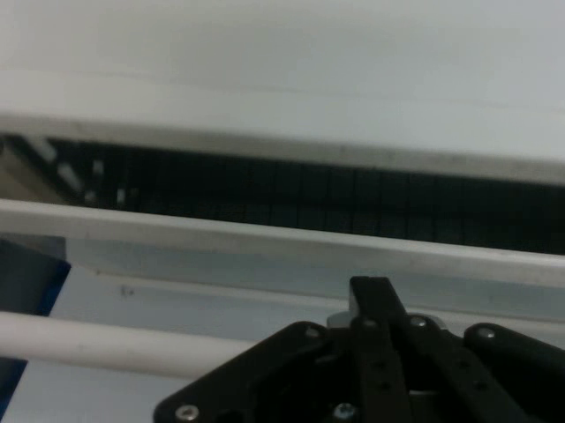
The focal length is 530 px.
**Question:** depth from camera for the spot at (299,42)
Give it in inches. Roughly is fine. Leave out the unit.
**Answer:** 9

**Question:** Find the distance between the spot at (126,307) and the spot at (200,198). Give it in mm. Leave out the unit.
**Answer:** 119

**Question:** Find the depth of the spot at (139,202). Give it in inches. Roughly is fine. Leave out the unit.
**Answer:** 18

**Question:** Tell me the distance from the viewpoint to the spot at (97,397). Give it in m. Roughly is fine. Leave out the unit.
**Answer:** 0.45

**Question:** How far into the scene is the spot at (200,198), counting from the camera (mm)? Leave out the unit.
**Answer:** 483

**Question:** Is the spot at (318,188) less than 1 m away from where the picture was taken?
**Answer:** Yes.

